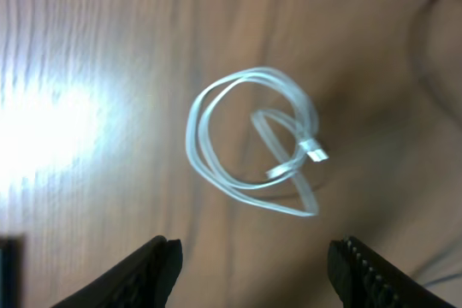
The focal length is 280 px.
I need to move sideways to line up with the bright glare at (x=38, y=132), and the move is 19 centimeters left.
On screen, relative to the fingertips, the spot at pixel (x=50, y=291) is lower.
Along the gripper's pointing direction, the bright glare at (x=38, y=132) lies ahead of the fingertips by 15 centimeters.
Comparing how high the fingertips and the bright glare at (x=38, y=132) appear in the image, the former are lower.
